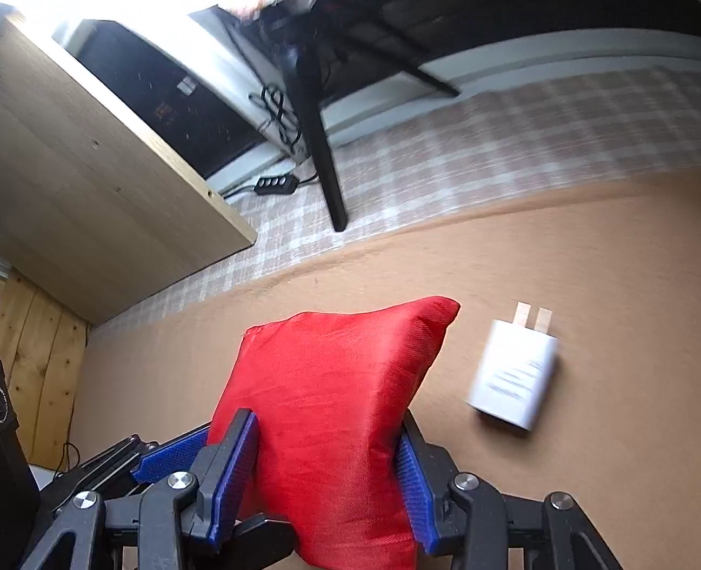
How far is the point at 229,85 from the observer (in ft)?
0.905

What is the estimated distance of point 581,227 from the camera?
0.173m

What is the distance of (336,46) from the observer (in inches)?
8.94

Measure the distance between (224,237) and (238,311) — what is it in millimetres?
90

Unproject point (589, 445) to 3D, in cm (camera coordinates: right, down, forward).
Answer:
(12.5, 7.5, 12.2)

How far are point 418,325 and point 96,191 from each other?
0.383 meters

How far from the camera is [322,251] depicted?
0.938ft

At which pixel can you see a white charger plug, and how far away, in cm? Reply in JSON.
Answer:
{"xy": [515, 383], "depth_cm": 14.0}

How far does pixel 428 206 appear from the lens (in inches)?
9.73

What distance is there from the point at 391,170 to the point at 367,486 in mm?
264

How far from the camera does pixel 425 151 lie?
0.277 meters

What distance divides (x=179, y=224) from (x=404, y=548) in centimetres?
35.9

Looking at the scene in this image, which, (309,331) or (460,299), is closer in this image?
(309,331)

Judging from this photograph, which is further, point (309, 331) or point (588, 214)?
point (588, 214)

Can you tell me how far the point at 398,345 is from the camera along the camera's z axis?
3.98 inches

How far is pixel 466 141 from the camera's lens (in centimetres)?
25.7

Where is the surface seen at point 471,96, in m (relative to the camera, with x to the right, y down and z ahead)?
(0.122, -0.191, 0.278)

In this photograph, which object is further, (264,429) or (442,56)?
(442,56)
